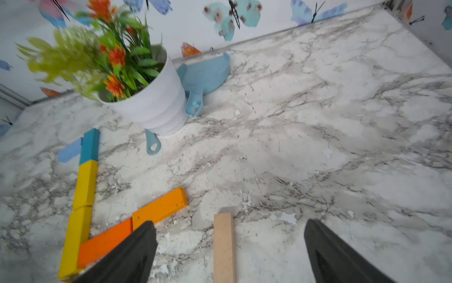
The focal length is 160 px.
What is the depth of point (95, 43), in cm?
22.3
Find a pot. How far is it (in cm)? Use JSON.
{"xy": [157, 102], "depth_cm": 24.7}
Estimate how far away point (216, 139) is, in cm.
29.5
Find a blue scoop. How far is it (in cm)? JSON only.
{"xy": [205, 73], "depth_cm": 39.0}
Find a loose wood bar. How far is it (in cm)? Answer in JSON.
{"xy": [224, 256], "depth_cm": 19.5}
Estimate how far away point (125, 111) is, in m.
0.24
